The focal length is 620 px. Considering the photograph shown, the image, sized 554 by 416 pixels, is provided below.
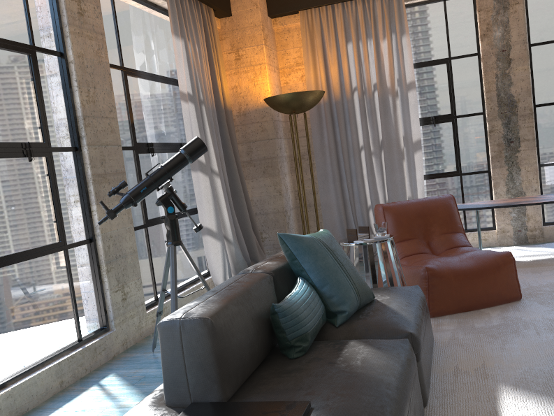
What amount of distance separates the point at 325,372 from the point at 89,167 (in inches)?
101

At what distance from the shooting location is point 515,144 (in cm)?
656

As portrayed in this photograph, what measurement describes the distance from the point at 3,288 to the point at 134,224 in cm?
153

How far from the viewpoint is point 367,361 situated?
2.32m

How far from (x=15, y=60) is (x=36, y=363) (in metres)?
1.78

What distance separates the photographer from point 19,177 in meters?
3.59

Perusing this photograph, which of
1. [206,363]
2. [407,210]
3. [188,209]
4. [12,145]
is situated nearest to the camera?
[206,363]

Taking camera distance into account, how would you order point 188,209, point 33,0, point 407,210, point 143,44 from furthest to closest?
point 188,209 → point 143,44 → point 407,210 → point 33,0

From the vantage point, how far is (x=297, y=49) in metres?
7.11

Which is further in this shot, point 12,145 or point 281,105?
point 281,105

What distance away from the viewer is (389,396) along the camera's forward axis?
2.05 meters

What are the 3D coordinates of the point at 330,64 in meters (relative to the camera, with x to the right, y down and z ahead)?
(0.58, -1.56, 6.84)

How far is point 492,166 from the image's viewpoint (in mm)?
6648

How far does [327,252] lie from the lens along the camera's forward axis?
9.99ft

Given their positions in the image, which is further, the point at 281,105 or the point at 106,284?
the point at 281,105

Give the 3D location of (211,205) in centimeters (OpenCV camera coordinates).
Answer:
(-60, -2, 569)

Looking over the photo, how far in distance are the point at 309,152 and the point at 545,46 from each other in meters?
2.69

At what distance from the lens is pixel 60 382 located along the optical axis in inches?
143

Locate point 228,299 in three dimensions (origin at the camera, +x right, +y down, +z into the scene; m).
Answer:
(-0.18, 0.35, 2.32)

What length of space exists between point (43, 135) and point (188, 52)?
2.10 meters

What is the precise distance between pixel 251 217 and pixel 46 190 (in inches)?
112

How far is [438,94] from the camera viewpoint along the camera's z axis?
681 cm

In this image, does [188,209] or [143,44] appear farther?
[188,209]
